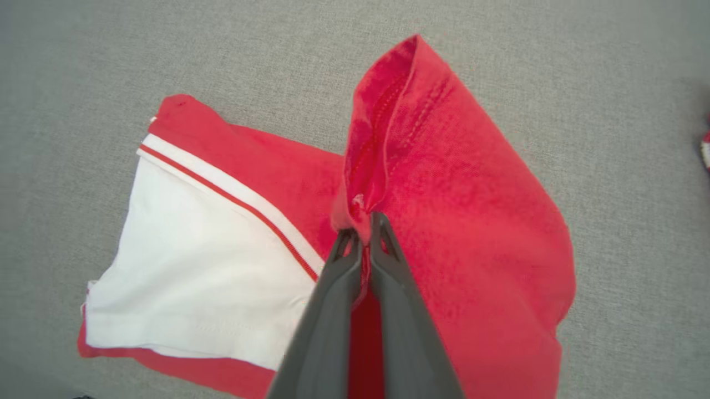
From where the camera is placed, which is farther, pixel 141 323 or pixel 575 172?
pixel 575 172

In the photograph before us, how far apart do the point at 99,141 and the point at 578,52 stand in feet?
1.330

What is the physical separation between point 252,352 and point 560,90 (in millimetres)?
294

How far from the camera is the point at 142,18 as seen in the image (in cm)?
24.2

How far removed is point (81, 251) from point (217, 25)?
8.30 inches

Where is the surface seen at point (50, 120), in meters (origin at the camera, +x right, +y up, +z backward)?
(-0.254, 0.065, -0.216)

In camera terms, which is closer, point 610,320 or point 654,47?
point 610,320

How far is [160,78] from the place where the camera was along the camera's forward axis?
8.71 inches

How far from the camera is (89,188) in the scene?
20.0 centimetres

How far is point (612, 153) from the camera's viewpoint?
0.202 metres

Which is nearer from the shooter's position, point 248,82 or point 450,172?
point 450,172

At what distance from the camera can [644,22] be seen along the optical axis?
0.251 meters

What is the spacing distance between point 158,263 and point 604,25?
41.8 centimetres

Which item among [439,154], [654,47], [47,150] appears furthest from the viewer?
[654,47]

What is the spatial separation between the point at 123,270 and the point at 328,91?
18.4cm

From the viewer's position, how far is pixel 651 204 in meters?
0.191

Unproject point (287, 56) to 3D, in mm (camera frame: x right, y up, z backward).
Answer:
(-55, 116, -224)

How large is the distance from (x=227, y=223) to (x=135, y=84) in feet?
0.519

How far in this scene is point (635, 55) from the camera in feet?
0.766

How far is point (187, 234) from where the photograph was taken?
169 mm

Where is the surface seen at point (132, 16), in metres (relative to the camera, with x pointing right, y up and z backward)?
(-0.206, 0.169, -0.244)

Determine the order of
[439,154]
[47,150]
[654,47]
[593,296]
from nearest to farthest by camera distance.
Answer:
[439,154] < [593,296] < [47,150] < [654,47]

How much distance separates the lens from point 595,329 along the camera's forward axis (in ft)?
0.569
